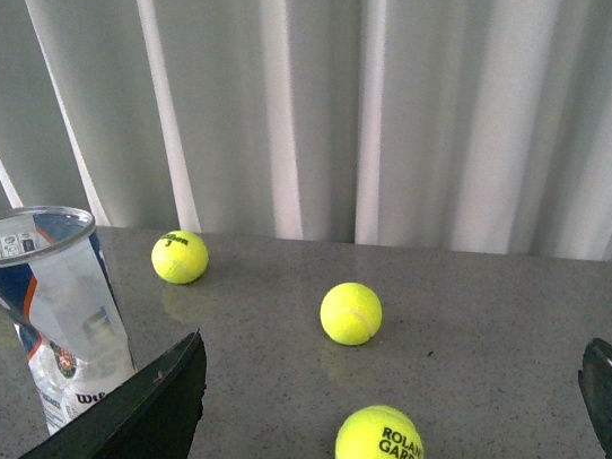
Prompt: The can located at (x=57, y=310): how far in front of the fingers, along the direction the hand points?
(A) 0.22 m
(B) 0.05 m
(C) 0.13 m
(D) 0.08 m
Response: C

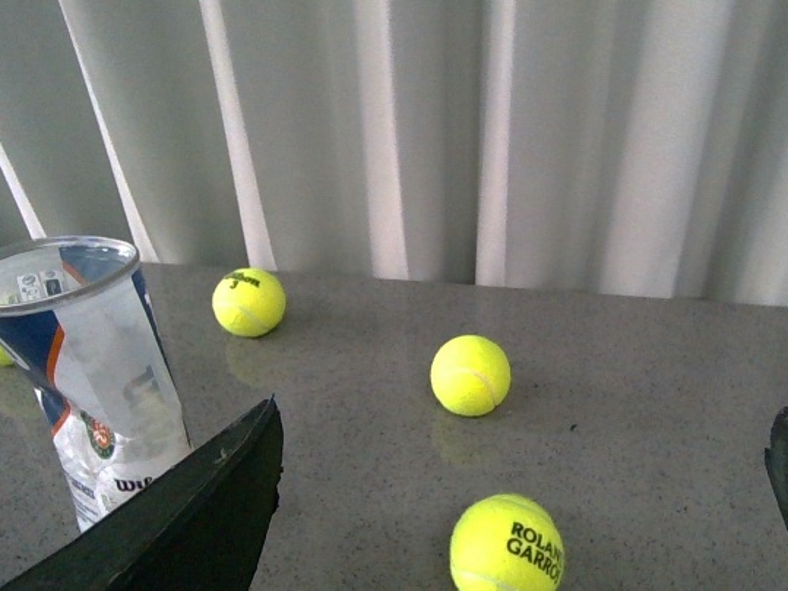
Prompt: The ball marked Roland Garros located at (x=508, y=555): how far in front of the fingers, along the direction the hand points?
(A) 0.03 m
(B) 0.12 m
(C) 0.06 m
(D) 0.02 m
Response: B

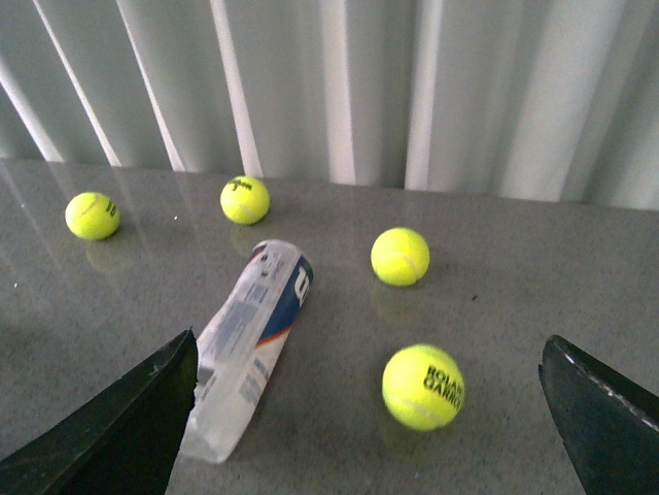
Prompt: The ball located at (x=422, y=387): how far in front of the fingers, along the direction the hand points?
(A) 0.22 m
(B) 0.14 m
Response: B

